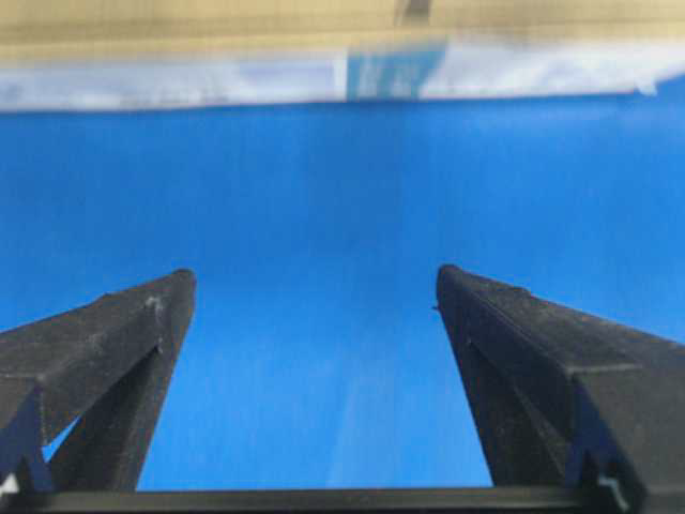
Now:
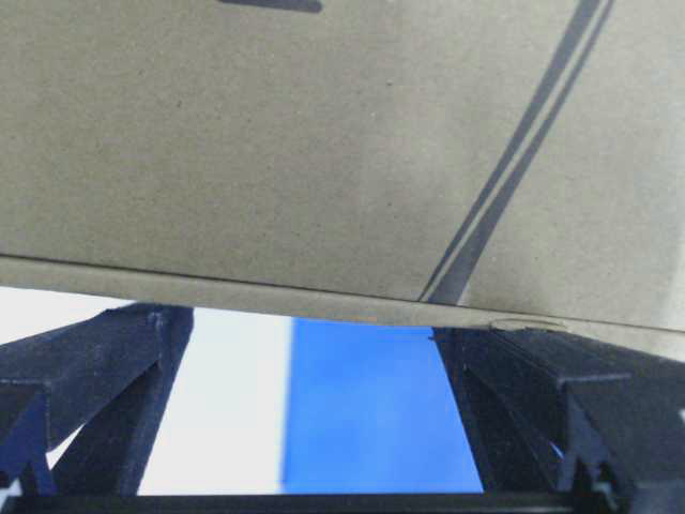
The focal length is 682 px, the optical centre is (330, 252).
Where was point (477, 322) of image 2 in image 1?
moved
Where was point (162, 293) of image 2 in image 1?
moved
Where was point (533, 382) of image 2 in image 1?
on the gripper
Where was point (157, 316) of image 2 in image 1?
on the gripper
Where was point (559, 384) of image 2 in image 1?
on the gripper
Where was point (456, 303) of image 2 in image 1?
moved
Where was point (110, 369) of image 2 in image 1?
on the gripper
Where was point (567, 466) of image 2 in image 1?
on the gripper
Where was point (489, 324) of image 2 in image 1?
moved
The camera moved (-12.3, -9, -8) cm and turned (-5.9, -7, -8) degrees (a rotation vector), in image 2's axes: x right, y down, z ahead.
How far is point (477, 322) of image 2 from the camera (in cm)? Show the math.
Match in image 1: it moved, so can't triangulate
Depth ≈ 12.5 cm
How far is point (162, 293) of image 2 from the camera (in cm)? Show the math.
Match in image 1: it moved, so can't triangulate
Depth ≈ 11.7 cm
